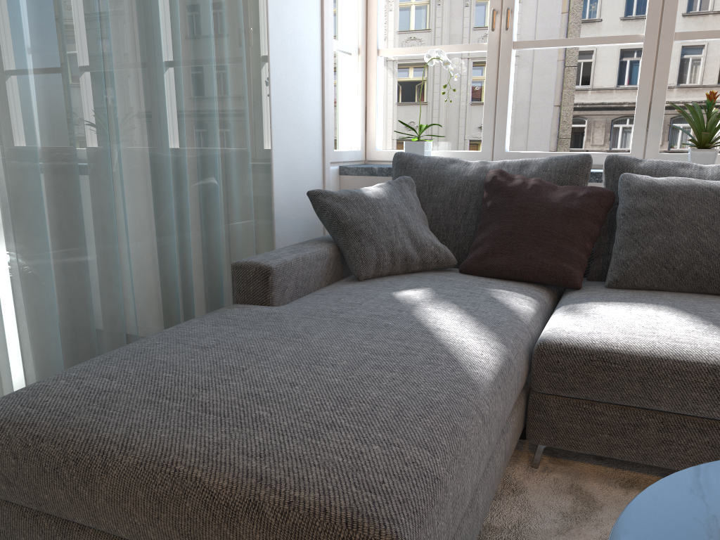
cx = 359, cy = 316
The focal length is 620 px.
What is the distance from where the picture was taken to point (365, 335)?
1.61m

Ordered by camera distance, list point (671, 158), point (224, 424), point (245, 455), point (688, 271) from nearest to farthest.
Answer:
point (245, 455) < point (224, 424) < point (688, 271) < point (671, 158)

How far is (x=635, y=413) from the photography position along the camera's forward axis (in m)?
1.64

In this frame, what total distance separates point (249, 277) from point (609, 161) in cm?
145

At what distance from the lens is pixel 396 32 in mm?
59092

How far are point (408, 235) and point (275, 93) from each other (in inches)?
31.4

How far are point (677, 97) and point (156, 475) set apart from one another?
57958mm

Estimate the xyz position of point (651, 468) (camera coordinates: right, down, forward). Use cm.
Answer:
(85, 44, 181)

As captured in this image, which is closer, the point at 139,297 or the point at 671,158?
the point at 139,297

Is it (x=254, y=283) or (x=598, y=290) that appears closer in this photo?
(x=254, y=283)

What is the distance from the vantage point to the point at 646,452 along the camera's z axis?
164cm

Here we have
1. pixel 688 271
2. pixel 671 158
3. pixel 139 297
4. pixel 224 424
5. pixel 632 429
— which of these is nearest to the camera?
pixel 224 424

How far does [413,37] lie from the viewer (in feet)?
192

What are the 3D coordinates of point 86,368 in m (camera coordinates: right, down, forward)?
(-0.62, 0.12, 1.40)

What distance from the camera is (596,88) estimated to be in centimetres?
5317

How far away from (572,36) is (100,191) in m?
58.6

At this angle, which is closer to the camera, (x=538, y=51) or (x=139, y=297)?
(x=139, y=297)

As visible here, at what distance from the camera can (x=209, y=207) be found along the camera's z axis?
220 centimetres

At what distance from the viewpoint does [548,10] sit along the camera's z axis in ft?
173

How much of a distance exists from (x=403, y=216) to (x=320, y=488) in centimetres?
162

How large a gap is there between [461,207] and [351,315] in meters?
0.93

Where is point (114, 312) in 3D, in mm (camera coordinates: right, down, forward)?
(-727, -13, 1844)

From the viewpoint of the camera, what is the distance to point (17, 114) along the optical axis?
1487 mm
